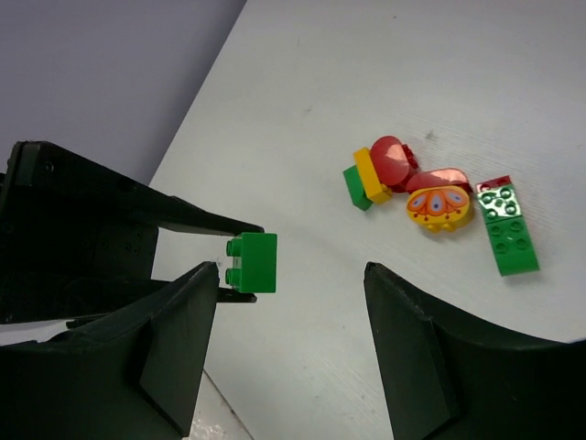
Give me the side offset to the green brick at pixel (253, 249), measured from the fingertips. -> Left: 2.0 centimeters.
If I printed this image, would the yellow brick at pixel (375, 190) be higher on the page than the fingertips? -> Yes.
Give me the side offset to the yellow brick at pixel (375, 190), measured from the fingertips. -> Right: 9.6 centimeters.
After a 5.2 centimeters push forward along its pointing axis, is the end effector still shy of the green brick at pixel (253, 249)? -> No.
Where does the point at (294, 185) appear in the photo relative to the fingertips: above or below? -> Above.
